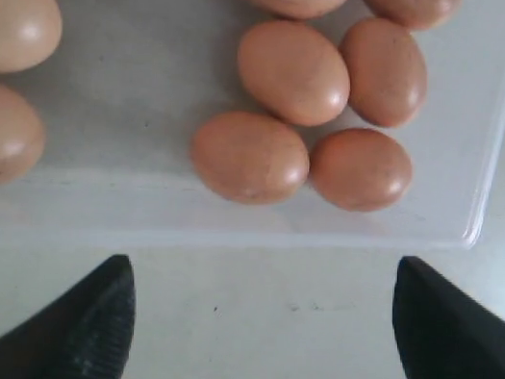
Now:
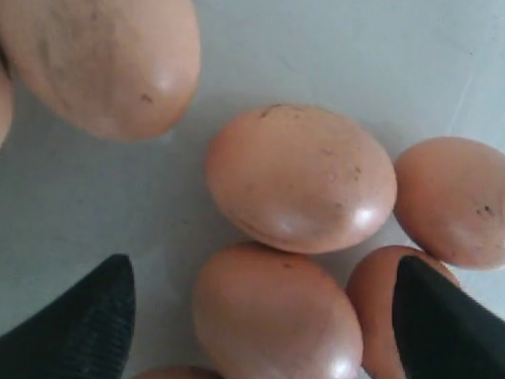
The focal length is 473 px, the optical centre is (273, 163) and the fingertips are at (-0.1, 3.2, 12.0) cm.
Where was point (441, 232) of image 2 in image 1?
out of view
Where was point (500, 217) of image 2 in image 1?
out of view
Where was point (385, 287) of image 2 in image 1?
[361, 41]
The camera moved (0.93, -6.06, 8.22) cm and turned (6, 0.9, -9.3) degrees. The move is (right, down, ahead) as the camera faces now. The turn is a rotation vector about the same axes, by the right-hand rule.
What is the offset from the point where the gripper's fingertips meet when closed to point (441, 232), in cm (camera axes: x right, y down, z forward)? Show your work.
Same point in image 1: out of view, so can't triangulate
Depth by eye ≈ 14.7 cm
Right of the camera = (x - centre x) × depth / focal length = (441 - 273) × 14.7 / 473 = 5.2 cm
Down from the camera = (y - centre y) × depth / focal length = (232 - 163) × 14.7 / 473 = 2.1 cm
Offset = (right, down, depth) - fingertips = (5.2, 2.1, 14.7) - (-0.1, 3.2, 12.0) = (5.3, -1.1, 2.7) cm
Would the fingertips close on that exact spot? no
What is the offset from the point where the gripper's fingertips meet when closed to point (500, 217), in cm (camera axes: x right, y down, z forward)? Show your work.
Same point in image 1: out of view, so can't triangulate
Depth by eye ≈ 14.4 cm
Right of the camera = (x - centre x) × depth / focal length = (500 - 273) × 14.4 / 473 = 6.9 cm
Down from the camera = (y - centre y) × depth / focal length = (217 - 163) × 14.4 / 473 = 1.6 cm
Offset = (right, down, depth) - fingertips = (6.9, 1.6, 14.4) - (-0.1, 3.2, 12.0) = (7.0, -1.6, 2.4) cm
Would the fingertips close on that exact spot? no
